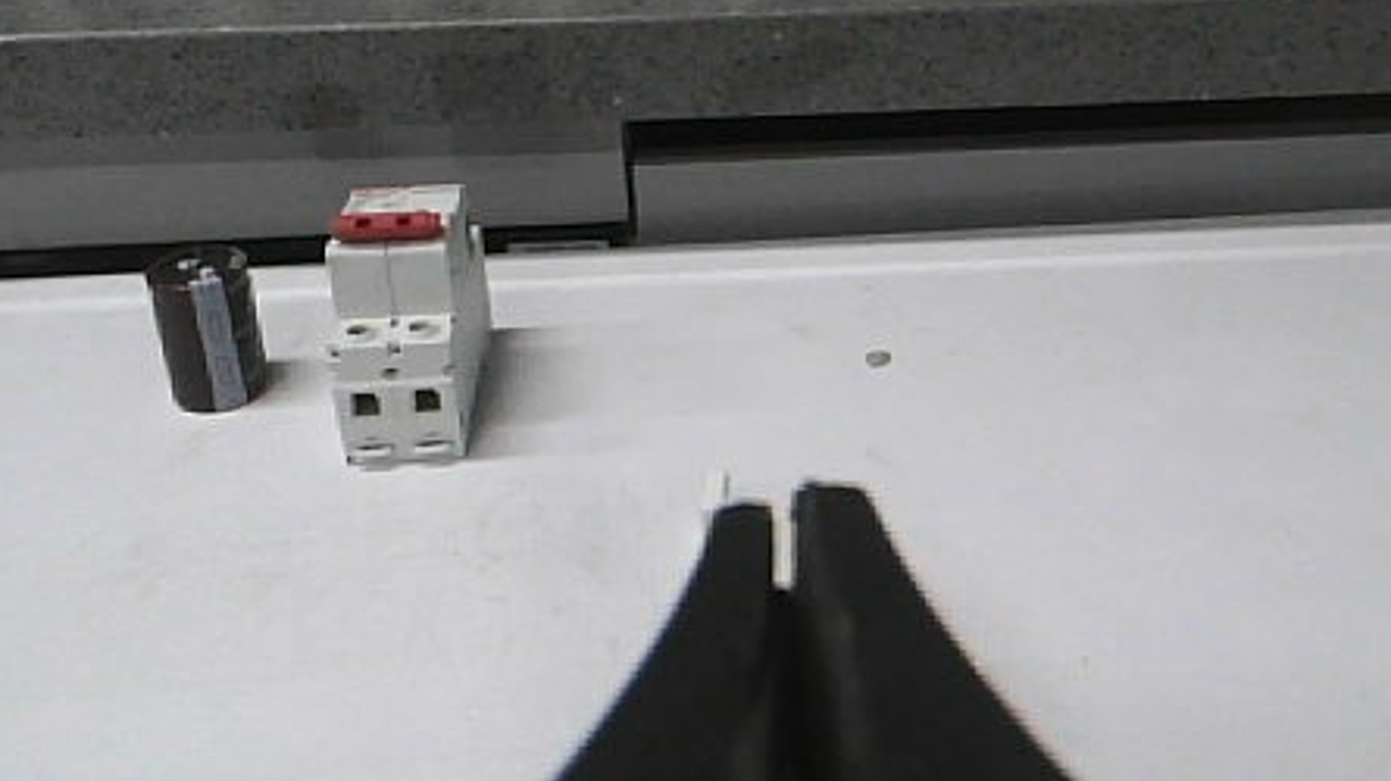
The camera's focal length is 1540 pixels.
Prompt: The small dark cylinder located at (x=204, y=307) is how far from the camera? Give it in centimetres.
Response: About 47.5 centimetres.

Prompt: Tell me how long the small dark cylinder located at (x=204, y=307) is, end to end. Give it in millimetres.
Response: About 51 millimetres.

